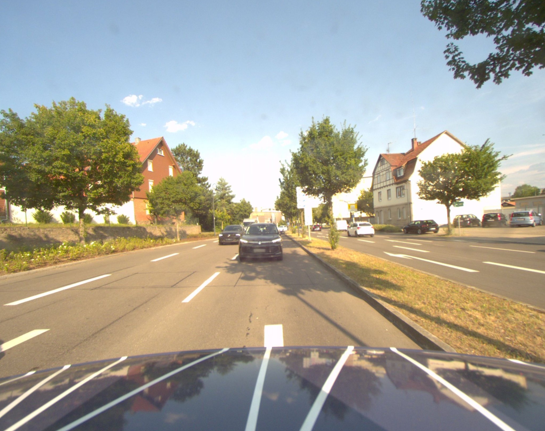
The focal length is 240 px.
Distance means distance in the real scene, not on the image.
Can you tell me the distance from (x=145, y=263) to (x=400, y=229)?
28.3 m

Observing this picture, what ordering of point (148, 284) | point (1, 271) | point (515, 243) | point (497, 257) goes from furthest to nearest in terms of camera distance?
point (515, 243), point (497, 257), point (1, 271), point (148, 284)

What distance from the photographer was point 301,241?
20152 mm

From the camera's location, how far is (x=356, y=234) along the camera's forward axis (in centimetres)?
2381

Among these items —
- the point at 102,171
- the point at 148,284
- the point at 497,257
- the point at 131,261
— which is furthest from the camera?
the point at 102,171

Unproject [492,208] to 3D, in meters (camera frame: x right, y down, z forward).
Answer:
(60.48, -1.64, 67.53)

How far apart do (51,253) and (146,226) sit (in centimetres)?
1841

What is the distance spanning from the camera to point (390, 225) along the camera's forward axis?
32133 millimetres

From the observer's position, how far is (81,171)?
46.4 feet

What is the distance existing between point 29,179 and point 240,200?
39.6m

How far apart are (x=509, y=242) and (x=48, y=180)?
1021 inches

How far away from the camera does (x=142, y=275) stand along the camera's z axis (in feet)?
27.6

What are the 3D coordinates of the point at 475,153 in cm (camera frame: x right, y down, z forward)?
(1531, -462, 1870)

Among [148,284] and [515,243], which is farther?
[515,243]

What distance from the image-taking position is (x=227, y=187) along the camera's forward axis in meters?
50.9

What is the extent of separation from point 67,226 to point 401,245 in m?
26.9

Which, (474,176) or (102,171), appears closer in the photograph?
(102,171)

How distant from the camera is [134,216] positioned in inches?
1187

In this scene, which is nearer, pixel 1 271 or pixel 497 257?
pixel 1 271

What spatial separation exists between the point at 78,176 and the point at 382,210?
127ft

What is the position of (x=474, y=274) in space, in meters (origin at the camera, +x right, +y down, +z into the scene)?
(5.87, 1.72, 7.05)

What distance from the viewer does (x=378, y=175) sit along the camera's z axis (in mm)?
40125

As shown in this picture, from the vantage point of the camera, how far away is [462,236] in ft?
65.2
